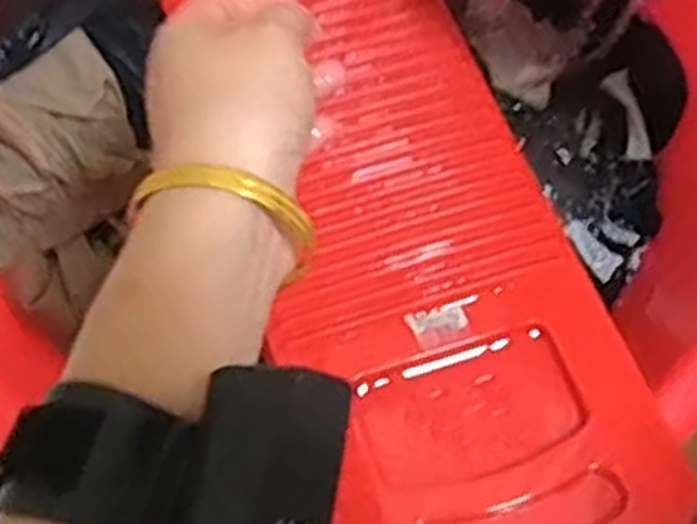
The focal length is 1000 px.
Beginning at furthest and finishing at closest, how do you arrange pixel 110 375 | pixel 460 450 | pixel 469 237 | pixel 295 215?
pixel 469 237
pixel 460 450
pixel 295 215
pixel 110 375

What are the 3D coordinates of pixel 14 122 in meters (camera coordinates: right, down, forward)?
(-0.216, -0.090, 0.634)

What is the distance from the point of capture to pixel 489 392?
54.6 centimetres

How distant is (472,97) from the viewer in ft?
2.10

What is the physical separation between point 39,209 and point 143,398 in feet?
1.46

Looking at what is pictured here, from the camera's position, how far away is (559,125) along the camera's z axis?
2.384 ft

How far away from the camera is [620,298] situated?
2.324ft

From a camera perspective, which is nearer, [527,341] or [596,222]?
[527,341]

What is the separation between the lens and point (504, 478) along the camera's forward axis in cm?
52.6

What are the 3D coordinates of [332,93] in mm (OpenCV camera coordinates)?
(-10, -112, 660)

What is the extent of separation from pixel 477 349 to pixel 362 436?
0.08 meters

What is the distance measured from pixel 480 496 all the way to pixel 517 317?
4.08 inches

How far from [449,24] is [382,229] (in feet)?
0.54

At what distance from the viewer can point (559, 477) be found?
0.53 meters

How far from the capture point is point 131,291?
0.840 feet

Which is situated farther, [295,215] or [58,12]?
[58,12]

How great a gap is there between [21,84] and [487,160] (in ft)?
1.00

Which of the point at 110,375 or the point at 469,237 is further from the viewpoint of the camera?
the point at 469,237

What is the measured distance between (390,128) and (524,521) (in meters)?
0.26

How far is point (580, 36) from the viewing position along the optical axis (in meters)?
0.70

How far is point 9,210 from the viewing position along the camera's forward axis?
658 millimetres

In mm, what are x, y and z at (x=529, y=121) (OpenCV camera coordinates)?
(129, -101, 726)

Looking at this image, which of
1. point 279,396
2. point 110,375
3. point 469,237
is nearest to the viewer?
point 279,396
